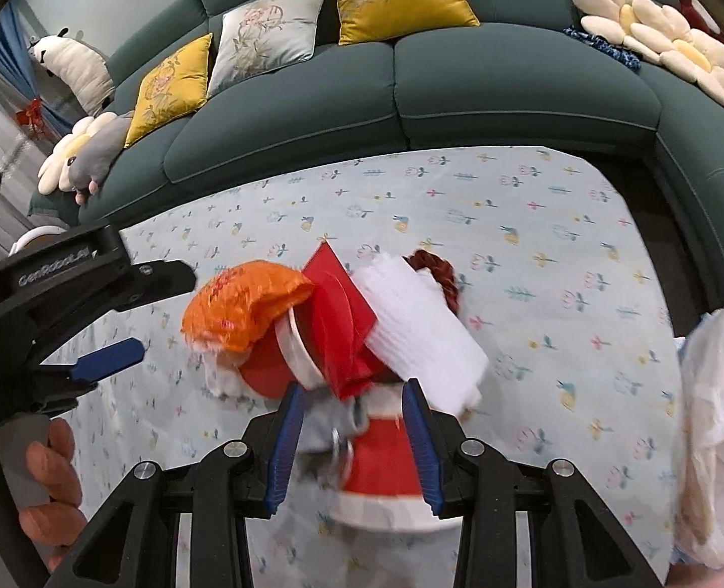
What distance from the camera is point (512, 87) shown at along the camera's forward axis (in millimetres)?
499

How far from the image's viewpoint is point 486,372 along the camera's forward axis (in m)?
0.196

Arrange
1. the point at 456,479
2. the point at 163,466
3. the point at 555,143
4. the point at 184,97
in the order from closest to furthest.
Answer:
the point at 456,479 → the point at 163,466 → the point at 555,143 → the point at 184,97

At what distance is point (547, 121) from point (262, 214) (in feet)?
2.091

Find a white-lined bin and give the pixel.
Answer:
(713, 427)

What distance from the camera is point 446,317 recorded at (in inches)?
7.09

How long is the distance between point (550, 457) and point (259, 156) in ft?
2.686

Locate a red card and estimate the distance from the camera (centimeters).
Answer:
[338,297], 16.3 centimeters

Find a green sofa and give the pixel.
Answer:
(502, 95)

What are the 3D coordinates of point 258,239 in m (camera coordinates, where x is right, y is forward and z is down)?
(-0.111, 0.322, -0.060)

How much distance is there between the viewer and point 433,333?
172 mm

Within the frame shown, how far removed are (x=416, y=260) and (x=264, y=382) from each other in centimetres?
13.7

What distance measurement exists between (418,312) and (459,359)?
0.036 metres

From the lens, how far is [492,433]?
0.574ft

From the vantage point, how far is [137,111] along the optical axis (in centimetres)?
85.5

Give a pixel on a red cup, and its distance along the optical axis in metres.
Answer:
(386, 458), 0.154 metres

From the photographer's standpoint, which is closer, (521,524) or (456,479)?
(456,479)

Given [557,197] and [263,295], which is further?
[557,197]

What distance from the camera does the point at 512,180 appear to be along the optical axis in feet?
0.888

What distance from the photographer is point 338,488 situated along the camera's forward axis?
155 mm

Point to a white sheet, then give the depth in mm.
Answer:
(421, 321), 174 mm

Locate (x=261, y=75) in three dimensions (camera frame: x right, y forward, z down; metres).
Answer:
(-0.302, 0.754, -0.683)
